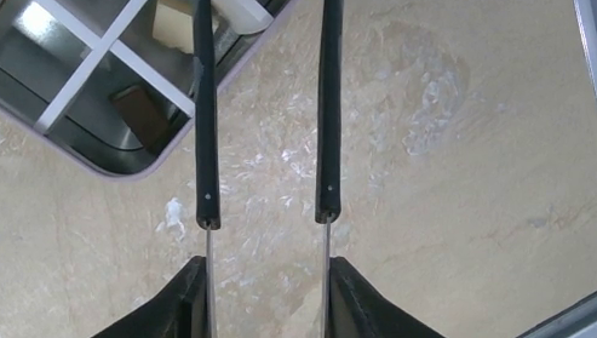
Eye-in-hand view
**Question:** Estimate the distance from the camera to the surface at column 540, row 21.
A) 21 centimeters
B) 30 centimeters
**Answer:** B

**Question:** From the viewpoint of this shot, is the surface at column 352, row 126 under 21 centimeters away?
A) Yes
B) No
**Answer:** B

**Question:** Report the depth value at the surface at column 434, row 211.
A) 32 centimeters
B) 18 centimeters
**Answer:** A

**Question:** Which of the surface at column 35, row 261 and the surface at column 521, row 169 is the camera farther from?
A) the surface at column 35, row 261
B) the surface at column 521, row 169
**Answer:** B

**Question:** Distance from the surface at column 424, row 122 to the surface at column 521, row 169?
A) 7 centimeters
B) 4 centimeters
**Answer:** A

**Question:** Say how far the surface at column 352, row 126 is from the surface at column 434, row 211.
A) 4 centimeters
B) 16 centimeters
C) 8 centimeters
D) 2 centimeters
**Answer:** C

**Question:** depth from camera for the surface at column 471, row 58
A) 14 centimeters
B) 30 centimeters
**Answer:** B

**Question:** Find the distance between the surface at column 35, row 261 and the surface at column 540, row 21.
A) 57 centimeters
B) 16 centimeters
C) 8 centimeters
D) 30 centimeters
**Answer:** D

